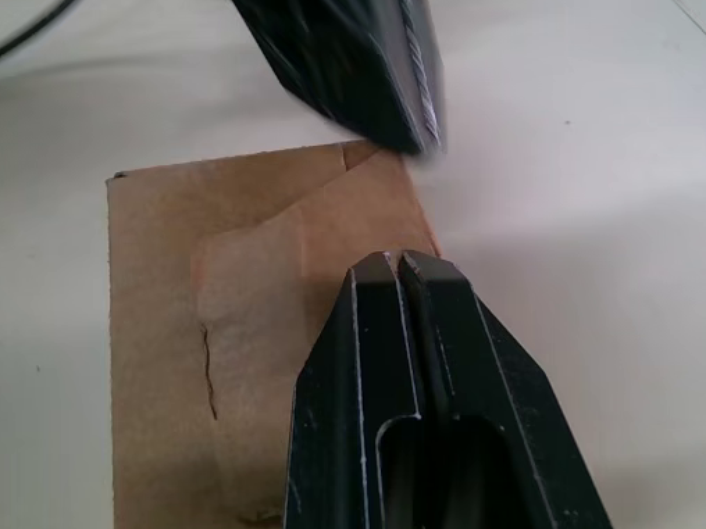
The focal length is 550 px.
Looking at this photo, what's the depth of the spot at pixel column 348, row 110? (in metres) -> It's roughly 0.114 m from the lens.
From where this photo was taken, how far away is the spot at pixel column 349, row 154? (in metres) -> Somewhere near 0.121 m.
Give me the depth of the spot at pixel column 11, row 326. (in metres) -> That's 0.163 m.
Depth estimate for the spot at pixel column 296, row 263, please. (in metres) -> Roughly 0.107 m.
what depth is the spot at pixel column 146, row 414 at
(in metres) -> Around 0.094 m.
